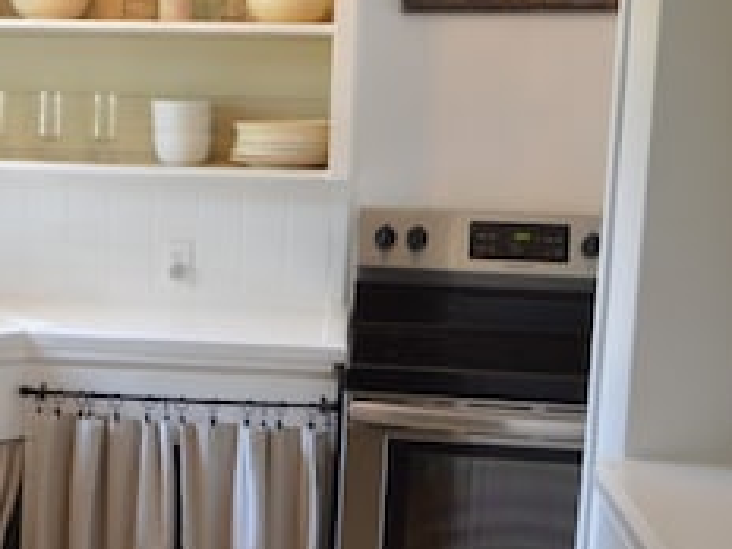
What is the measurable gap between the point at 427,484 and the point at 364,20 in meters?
1.17

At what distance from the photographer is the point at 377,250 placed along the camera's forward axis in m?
3.25

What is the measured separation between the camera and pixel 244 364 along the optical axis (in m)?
2.90

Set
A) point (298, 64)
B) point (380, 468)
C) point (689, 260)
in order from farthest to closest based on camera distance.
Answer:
1. point (298, 64)
2. point (380, 468)
3. point (689, 260)

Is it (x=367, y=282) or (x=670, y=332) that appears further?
(x=367, y=282)

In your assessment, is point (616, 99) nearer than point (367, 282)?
Yes

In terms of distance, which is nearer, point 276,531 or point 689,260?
point 689,260

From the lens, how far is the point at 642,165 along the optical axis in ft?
5.33

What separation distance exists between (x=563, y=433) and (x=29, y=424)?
1163mm

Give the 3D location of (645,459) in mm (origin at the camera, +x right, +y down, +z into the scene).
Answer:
(324, 219, 1625)

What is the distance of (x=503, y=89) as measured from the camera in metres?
3.34

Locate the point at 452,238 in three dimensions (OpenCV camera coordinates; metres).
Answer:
(0.20, -0.09, 3.24)

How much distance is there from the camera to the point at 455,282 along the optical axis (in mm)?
3214

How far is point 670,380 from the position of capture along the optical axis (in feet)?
5.33

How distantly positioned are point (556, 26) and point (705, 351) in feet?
6.05

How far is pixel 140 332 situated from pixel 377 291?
59cm

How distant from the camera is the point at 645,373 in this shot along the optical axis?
1624 mm

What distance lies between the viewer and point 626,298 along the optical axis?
168 centimetres

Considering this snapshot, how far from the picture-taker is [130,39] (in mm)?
3343

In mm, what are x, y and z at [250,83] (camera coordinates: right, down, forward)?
(-298, -491, 3356)

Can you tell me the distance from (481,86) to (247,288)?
0.77m

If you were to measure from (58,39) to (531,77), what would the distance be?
3.96ft

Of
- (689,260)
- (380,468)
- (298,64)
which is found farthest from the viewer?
(298,64)
